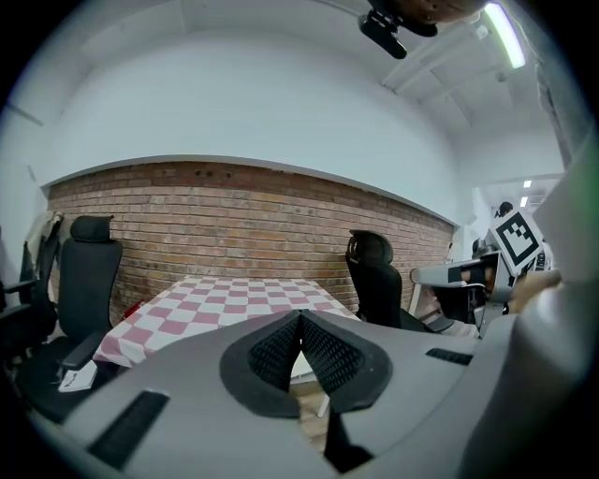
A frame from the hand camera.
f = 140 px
- In this picture, how far from the camera is the checked cloth near (235,295) in cm? Just the number.
= 59.0
- What's the distance between the brick wall near (235,224) and the point at (278,261) in cm? Just the number.
= 34.3
